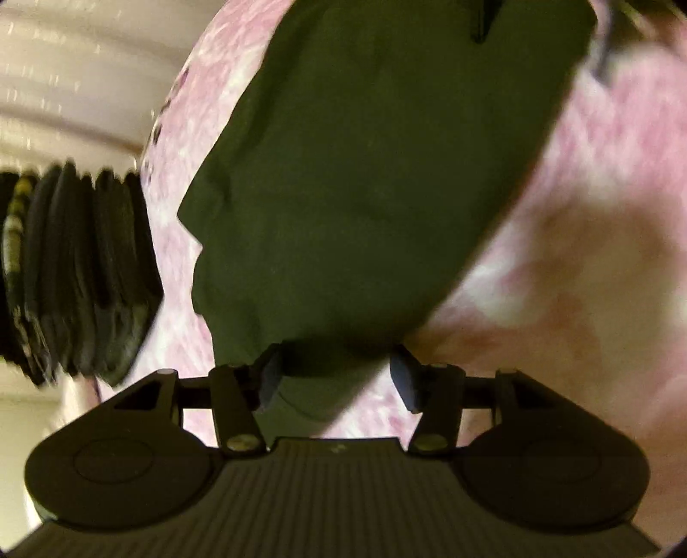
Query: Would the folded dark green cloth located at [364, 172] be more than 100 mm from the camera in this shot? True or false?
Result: true
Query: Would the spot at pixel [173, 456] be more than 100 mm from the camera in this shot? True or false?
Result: false
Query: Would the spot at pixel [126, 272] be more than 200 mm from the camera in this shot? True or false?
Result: true
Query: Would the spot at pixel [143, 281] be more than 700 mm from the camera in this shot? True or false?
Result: false
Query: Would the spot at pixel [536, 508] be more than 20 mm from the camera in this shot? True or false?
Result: true
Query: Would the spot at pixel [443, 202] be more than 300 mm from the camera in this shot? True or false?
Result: false
